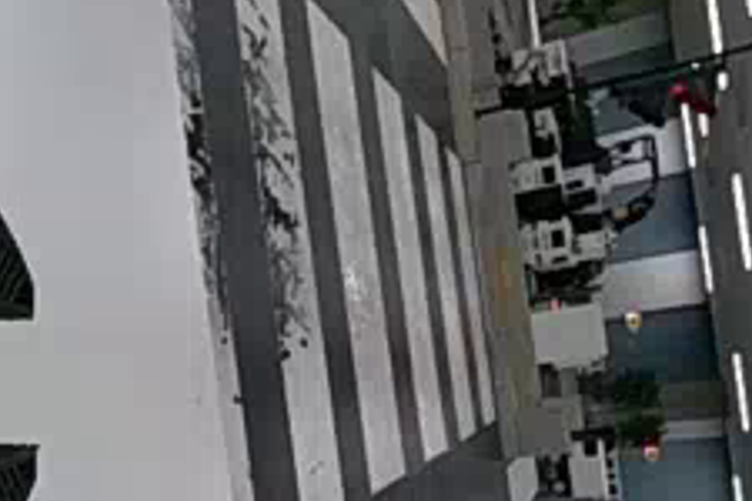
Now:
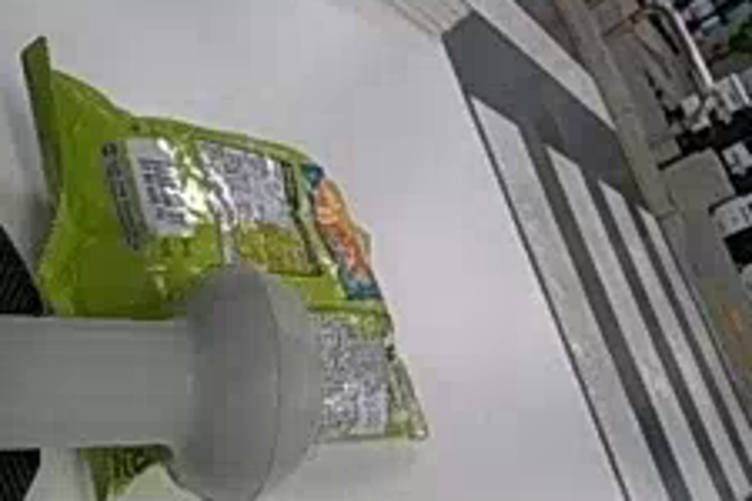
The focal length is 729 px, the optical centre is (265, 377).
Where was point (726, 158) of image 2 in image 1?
[534, 120]
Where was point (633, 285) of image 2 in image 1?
[421, 227]
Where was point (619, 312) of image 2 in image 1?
[401, 252]
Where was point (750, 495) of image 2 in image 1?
[472, 436]
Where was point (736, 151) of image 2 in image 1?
[544, 115]
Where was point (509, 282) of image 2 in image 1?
[159, 305]
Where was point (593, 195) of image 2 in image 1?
[406, 128]
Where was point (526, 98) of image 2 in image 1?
[363, 12]
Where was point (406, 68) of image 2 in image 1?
[85, 4]
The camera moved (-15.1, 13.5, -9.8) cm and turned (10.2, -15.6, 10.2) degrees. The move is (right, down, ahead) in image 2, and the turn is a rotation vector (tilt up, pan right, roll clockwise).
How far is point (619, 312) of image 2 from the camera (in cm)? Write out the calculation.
Match in image 1: (401, 252)
Lens distortion: small
With the camera's turn undone = (401, 252) rotated by (-10.2, 15.6, -10.2) degrees = (602, 336)
Parallax in y = 336 − 312 = 24 px
Pixels from centre = 336 − 377 = -41 px
Depth = (focal length × move down − pixels from centre × move ahead) / parallax = (729 × 13.5 − (-41) × (-9.8)) / 24 = (9841.5 − 401.8) / 24 = 9439.7 / 24 = 393.3 cm
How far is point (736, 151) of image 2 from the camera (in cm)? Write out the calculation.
Match in image 1: (544, 115)
Lens distortion: small
With the camera's turn undone = (544, 115) rotated by (-10.2, 15.6, -10.2) degrees = (731, 161)
Parallax in y = 161 − 151 = 10 px
Pixels from centre = 161 − 377 = -216 px
Depth = (focal length × move down − pixels from centre × move ahead) / parallax = (729 × 13.5 − (-216) × (-9.8)) / 10 = (9841.5 − 2116.8) / 10 = 7724.7 / 10 = 772.5 cm
